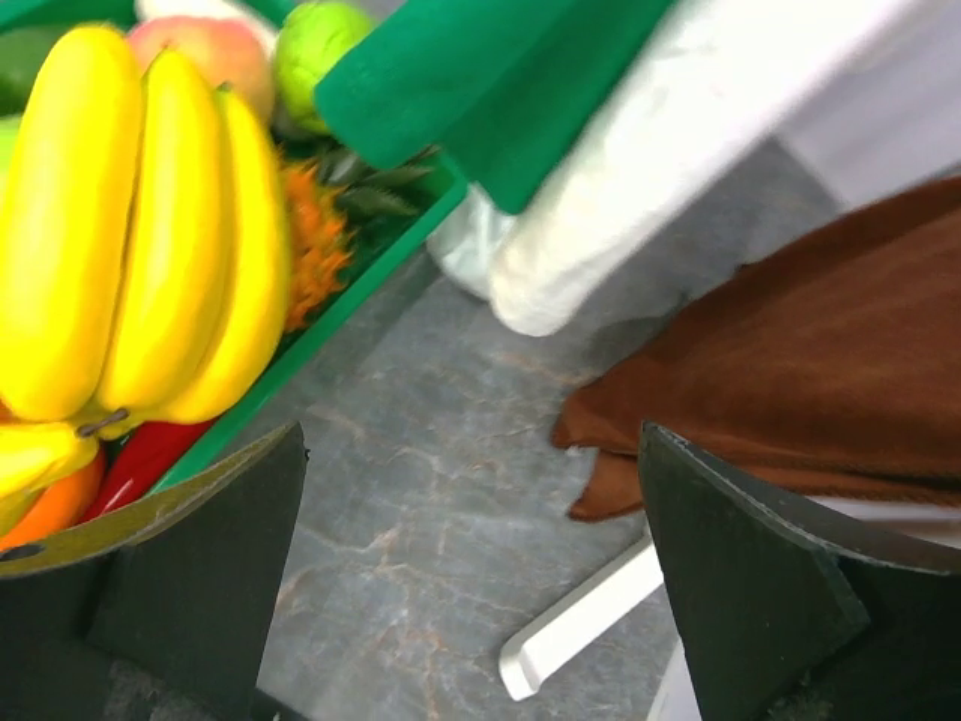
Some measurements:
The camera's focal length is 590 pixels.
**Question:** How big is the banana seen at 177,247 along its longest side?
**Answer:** roughly 142 millimeters

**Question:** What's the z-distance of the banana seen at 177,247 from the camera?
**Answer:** roughly 221 millimeters

